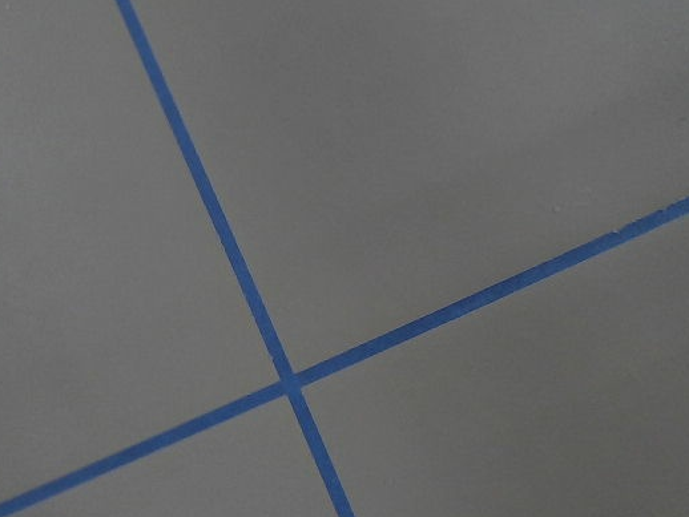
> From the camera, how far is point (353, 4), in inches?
about 17.0 inches
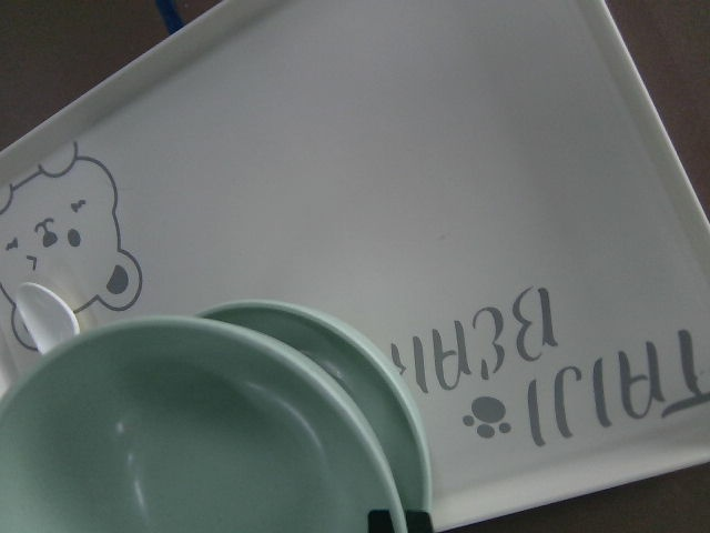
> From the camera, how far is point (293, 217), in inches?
about 10.0 inches
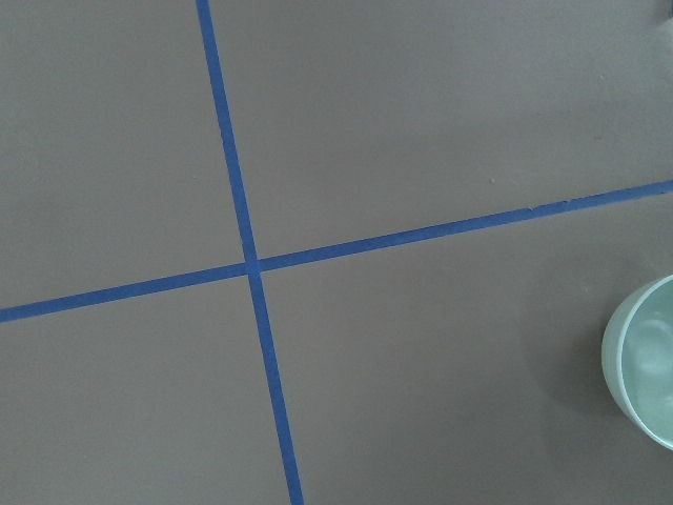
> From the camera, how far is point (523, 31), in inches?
about 16.3 inches
